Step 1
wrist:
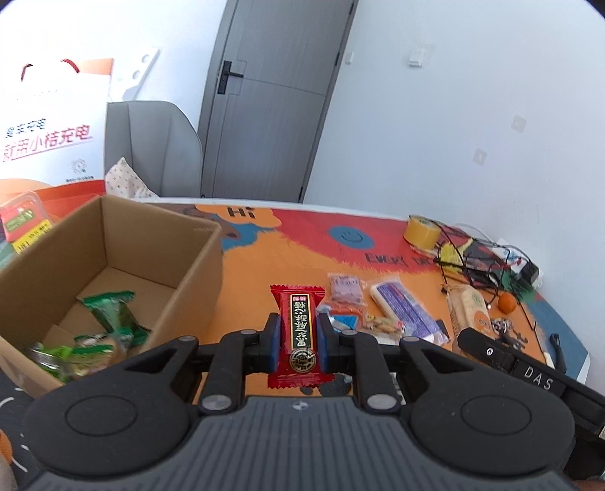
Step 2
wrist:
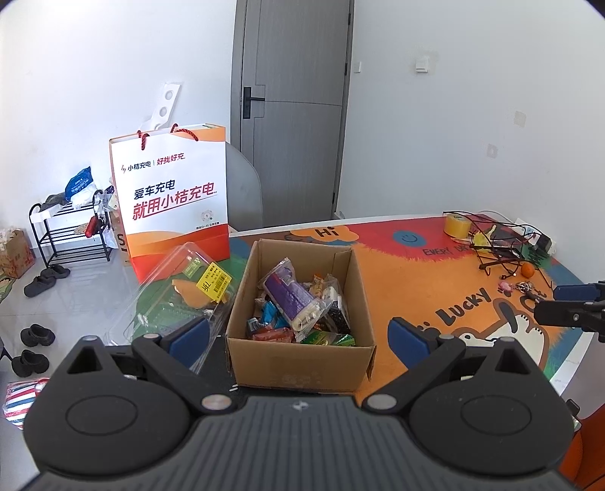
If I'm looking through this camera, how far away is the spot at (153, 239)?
452 mm

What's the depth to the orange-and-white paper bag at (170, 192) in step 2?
437 mm

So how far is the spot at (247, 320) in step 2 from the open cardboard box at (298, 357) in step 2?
117 mm

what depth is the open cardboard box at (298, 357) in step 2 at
276 mm

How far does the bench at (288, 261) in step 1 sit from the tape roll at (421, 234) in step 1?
334 mm

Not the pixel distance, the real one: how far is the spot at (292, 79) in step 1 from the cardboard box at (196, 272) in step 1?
1911 mm

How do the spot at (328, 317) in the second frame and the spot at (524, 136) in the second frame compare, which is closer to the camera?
The spot at (328, 317) in the second frame

